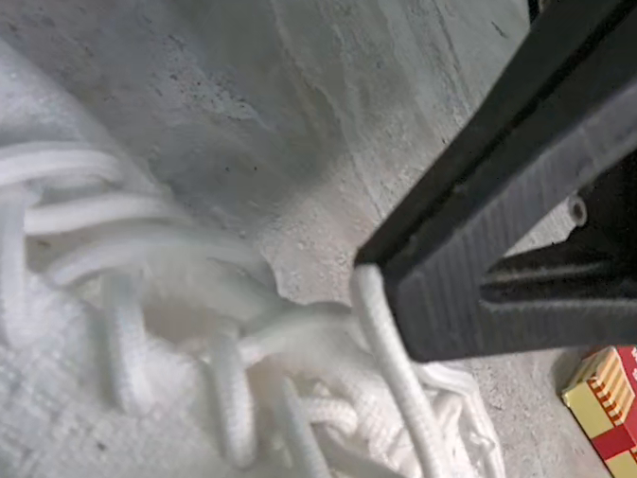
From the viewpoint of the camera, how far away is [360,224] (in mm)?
258

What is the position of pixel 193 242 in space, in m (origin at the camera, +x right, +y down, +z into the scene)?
(-0.021, 0.002, 0.131)

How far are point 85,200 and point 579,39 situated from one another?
0.299ft

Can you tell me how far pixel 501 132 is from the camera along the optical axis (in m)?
0.108

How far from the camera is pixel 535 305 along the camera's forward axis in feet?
0.354

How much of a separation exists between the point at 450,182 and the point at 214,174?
0.440ft

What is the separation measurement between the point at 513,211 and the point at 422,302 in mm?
20

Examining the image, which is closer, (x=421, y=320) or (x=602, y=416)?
(x=421, y=320)

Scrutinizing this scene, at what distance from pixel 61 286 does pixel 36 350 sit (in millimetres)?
11

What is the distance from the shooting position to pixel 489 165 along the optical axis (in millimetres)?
105

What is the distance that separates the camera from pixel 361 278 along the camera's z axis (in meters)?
0.103

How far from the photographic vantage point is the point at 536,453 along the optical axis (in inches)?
9.89

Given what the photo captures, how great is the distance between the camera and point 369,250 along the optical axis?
0.352 feet

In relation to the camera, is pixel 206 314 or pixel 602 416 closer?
pixel 206 314

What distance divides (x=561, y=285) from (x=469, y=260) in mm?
26

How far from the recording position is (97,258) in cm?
12.3

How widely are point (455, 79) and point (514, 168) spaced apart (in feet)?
0.901

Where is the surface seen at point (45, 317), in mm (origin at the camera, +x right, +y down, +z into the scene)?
(-39, 13, 113)

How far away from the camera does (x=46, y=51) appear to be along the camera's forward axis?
8.65 inches

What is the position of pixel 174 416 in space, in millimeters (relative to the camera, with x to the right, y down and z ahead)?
(-22, 27, 111)
